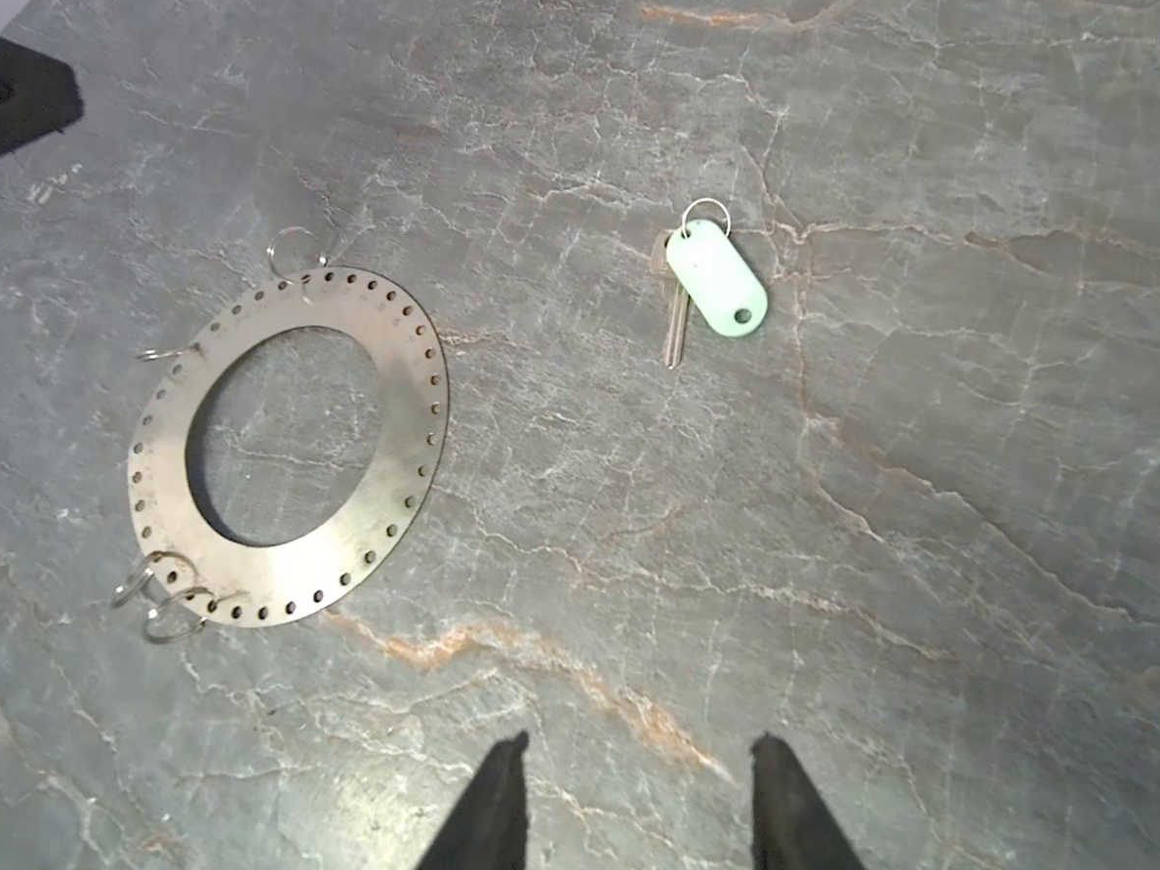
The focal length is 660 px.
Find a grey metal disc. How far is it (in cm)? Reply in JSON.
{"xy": [266, 585], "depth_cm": 24.4}
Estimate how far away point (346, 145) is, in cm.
30.9
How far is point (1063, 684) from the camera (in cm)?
17.5
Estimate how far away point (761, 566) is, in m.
0.203
